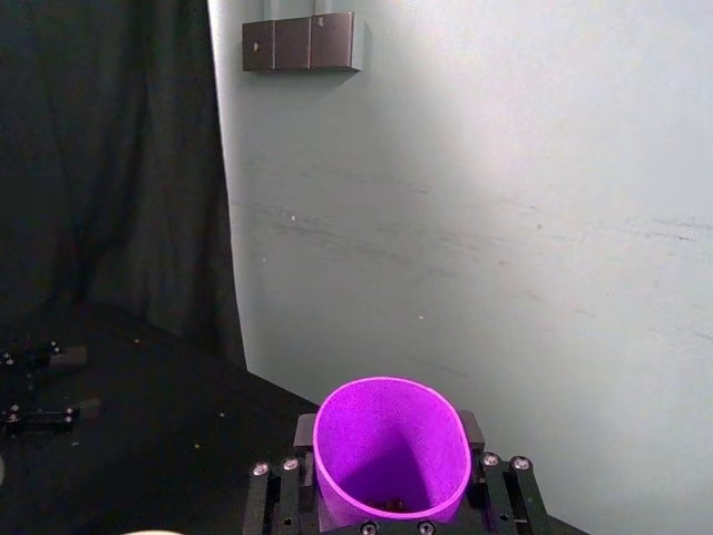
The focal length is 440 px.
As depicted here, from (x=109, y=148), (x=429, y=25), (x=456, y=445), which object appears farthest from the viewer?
(x=109, y=148)

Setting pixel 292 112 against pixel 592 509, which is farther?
pixel 292 112

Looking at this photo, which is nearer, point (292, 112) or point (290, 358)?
point (292, 112)

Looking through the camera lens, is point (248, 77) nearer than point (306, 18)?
No

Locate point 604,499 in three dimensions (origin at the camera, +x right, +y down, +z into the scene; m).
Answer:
(0.413, 0.385, 0.721)

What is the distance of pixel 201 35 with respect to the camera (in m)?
0.862

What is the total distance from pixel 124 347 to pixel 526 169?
0.709 metres

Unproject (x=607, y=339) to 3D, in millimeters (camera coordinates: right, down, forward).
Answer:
(382, 108, 660)

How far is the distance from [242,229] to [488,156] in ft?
1.951

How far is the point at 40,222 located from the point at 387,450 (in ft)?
2.889

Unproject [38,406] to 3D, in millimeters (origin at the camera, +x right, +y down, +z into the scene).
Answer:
(-298, 130, 408)

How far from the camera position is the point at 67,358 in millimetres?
472

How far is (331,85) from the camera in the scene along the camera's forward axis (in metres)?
0.827

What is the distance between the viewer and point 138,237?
3.049 ft

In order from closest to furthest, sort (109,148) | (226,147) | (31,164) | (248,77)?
1. (31,164)
2. (109,148)
3. (248,77)
4. (226,147)

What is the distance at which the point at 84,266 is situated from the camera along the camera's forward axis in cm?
87.6

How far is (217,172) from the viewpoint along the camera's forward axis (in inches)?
36.05

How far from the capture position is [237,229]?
104.7 centimetres

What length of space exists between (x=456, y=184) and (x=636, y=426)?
0.469 metres

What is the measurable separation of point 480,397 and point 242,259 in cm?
62.4

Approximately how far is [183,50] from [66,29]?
19.4cm

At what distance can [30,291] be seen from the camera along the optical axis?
2.668 ft

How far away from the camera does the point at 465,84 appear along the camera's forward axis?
0.693 meters
